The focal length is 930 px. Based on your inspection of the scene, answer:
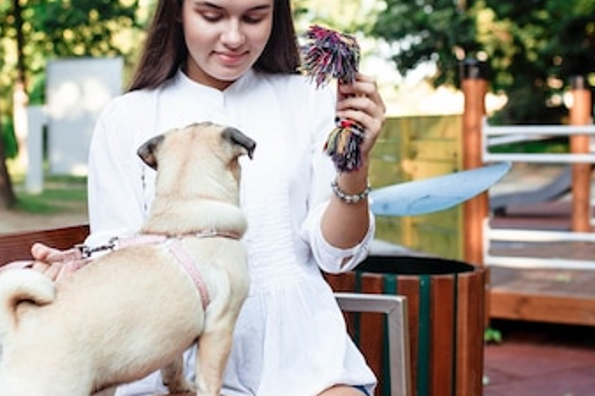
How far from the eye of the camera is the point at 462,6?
22.1m

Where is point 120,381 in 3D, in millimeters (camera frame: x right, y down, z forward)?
(-349, 361, 1835)

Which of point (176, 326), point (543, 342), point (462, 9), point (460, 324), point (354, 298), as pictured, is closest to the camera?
point (176, 326)

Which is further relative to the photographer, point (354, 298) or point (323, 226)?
point (354, 298)

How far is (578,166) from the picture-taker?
9.03 metres

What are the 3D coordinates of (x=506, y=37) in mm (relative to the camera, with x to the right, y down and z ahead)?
(4774, -3696, 21802)

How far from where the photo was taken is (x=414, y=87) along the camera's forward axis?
83.2 ft

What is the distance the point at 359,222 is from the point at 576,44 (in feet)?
62.0

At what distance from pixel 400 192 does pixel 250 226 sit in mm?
1252

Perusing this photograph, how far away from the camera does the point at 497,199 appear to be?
1072cm

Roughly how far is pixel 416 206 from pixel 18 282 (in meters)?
1.87

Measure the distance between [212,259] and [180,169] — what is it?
0.21 meters

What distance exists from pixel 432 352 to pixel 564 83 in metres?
19.2

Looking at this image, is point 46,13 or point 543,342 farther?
point 46,13

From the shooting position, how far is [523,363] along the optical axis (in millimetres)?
5818

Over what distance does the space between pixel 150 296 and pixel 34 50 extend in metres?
20.1

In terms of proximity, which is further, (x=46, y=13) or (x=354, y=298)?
(x=46, y=13)

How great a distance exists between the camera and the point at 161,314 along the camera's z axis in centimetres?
184

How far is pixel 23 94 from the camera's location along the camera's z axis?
741 inches

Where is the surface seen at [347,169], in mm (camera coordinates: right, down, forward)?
(117, -67, 2221)

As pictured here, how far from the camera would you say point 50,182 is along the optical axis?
18151mm

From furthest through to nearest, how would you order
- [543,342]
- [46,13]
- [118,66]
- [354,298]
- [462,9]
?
[462,9]
[46,13]
[118,66]
[543,342]
[354,298]

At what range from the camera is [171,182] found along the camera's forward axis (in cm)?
201
